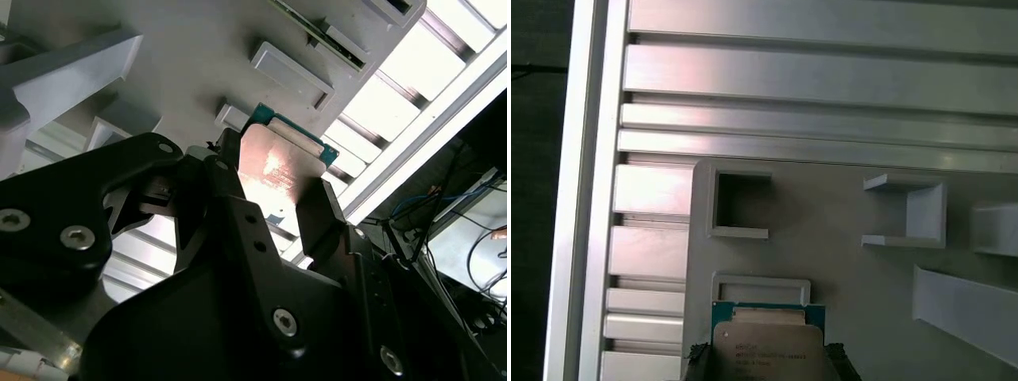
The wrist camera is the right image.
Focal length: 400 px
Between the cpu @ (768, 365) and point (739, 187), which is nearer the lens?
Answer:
The cpu @ (768, 365)
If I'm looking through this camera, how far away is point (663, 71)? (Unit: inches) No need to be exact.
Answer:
10 in
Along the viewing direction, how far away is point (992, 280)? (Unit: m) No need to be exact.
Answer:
0.25 m
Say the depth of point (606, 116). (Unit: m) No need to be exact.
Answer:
0.26 m
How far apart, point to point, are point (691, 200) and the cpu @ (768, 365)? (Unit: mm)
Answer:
124 mm
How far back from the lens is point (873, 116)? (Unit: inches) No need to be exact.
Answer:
10 in
